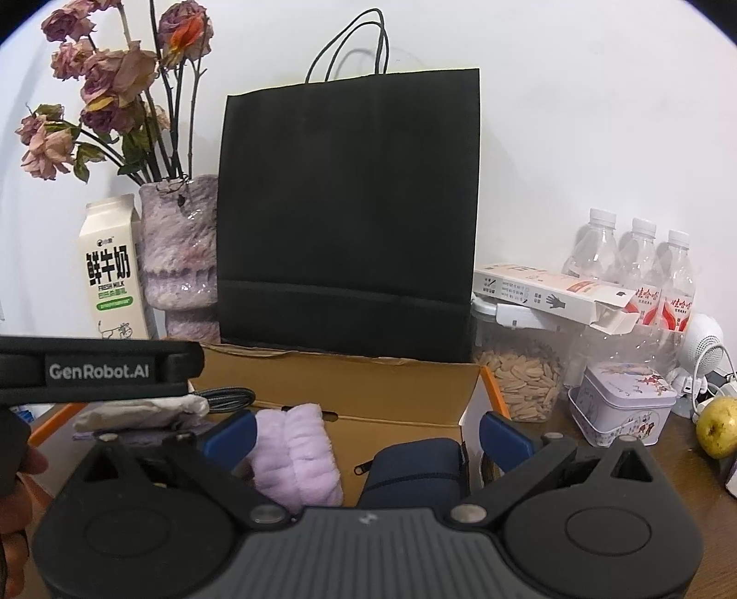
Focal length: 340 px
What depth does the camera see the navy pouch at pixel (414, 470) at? 8.4 in, roughly.
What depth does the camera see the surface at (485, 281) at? 11.7 in, roughly.
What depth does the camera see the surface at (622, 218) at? 12.4 in, roughly.
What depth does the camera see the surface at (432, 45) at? 11.5 in, roughly.
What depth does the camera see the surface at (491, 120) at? 12.4 in, roughly.
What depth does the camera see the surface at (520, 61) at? 10.9 in, roughly.
